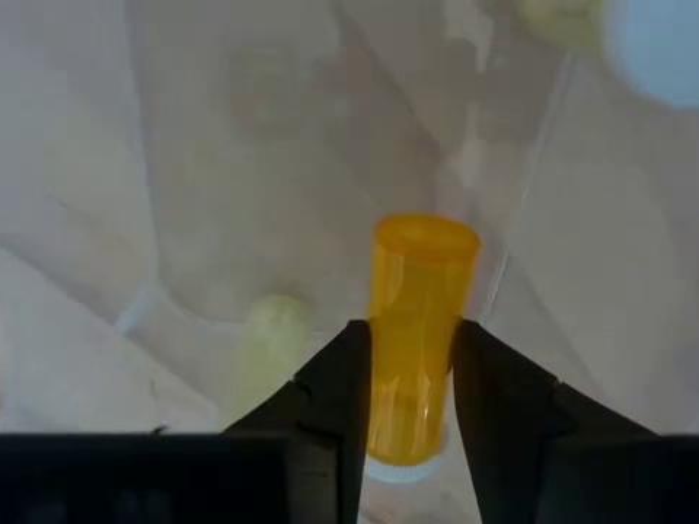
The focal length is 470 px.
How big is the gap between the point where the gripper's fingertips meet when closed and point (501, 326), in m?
0.08

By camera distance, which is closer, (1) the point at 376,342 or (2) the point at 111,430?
(1) the point at 376,342

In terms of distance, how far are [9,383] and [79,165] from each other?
0.369 feet

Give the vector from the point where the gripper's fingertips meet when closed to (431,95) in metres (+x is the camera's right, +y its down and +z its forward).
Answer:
(0.008, -0.069, 0.027)

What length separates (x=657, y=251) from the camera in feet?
0.52

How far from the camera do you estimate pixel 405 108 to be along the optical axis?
0.14 m

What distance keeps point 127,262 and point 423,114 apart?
0.11 metres

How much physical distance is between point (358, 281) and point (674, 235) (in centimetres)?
11.0

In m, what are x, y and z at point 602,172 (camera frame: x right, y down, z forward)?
(0.080, -0.028, 0.145)

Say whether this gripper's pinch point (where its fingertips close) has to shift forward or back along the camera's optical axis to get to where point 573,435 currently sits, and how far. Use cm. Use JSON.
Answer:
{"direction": "back", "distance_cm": 5.2}

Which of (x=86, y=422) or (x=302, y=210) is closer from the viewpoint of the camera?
(x=302, y=210)

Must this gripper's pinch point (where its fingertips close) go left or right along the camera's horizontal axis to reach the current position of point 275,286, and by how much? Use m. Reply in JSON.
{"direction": "left", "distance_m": 0.042}

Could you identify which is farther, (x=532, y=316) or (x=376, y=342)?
(x=532, y=316)

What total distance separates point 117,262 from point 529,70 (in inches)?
5.86

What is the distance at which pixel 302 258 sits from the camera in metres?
0.17

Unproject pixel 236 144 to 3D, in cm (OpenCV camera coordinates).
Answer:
(-3.4, -3.6, 14.6)

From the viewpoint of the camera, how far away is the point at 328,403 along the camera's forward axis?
6.7 cm

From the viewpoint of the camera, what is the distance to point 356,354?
8.5 centimetres

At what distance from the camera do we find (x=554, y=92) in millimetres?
134

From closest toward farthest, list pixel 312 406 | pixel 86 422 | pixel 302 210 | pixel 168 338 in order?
pixel 312 406
pixel 302 210
pixel 168 338
pixel 86 422

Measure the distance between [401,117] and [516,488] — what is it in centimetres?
10.5

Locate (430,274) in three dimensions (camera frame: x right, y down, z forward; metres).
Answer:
(0.016, 0.002, 0.093)

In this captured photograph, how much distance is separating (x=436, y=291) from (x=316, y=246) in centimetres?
7.5

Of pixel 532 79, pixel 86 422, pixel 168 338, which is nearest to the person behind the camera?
pixel 532 79

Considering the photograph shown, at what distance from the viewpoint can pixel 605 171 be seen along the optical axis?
14.4cm

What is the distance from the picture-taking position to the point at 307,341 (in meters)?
0.18

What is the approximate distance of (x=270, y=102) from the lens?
0.457ft
